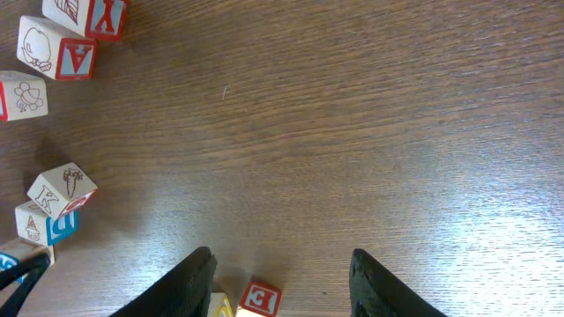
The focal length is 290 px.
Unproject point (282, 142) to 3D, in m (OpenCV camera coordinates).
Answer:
(0.002, -0.011, 0.200)

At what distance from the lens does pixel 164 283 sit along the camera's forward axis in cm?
6.8

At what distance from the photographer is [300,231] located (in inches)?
8.59

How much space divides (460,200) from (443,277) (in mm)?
62

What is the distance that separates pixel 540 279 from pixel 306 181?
0.554 feet

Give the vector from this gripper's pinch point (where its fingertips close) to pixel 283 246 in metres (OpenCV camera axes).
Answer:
(0.003, 0.035, 0.131)

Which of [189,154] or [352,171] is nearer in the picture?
[352,171]

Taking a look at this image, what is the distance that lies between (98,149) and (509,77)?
294 millimetres

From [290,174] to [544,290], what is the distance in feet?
0.615

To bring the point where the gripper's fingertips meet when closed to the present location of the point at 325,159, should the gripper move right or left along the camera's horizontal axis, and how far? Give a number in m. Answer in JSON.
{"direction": "right", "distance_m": 0.032}

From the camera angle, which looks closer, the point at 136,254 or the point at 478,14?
the point at 478,14

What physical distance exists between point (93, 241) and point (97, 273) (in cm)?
3.8

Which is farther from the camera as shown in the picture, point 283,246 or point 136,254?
point 136,254

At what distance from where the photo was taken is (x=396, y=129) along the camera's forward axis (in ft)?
0.595

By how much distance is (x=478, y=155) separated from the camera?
0.575 ft

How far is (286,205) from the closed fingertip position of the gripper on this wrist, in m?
0.120

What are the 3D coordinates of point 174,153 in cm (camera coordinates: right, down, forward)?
(-8.2, -0.3, 22.2)

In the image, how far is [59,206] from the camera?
0.734 feet

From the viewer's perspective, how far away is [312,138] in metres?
0.195

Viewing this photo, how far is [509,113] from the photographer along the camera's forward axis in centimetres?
16.5

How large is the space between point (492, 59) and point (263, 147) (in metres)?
0.147

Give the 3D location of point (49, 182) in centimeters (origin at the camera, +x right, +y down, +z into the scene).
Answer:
(-17.8, 2.0, 22.0)

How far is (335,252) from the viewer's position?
8.54 inches

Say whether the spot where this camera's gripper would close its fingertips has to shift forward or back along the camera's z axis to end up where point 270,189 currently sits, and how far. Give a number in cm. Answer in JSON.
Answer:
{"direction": "forward", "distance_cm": 11.9}

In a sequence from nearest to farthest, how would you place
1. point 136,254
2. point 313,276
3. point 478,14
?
point 478,14 < point 313,276 < point 136,254

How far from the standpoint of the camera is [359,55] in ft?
0.569

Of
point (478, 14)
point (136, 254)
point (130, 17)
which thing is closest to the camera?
point (478, 14)
